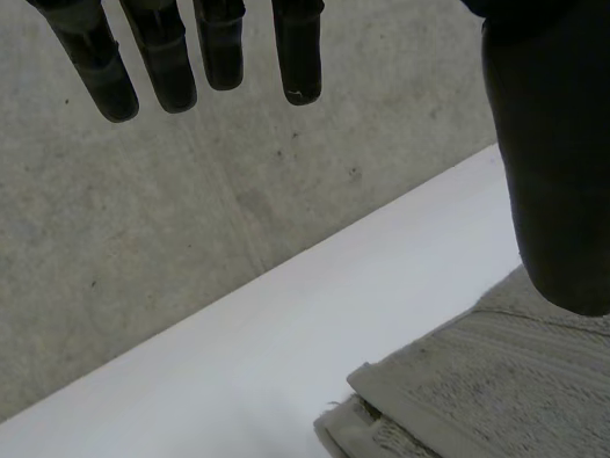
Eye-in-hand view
<question>depth of the spot at x=211, y=106
(Unit: inches) Leave out the unit.</question>
<answer>25.1</answer>
<question>9.2 in: is the spot at x=60, y=309 farther than that from the camera?</question>
<answer>Yes</answer>
<question>What's the camera's distance to the spot at x=111, y=159 (inches)? Leave out the unit.</question>
<answer>22.9</answer>
<question>What's the depth of the spot at x=110, y=129 in this frame (inches)? Leave out the unit.</question>
<answer>22.9</answer>
<question>Please give distance of the spot at x=111, y=159 from the spot at x=110, y=129. (Unit: inches) Leave out the unit.</question>
<answer>1.5</answer>
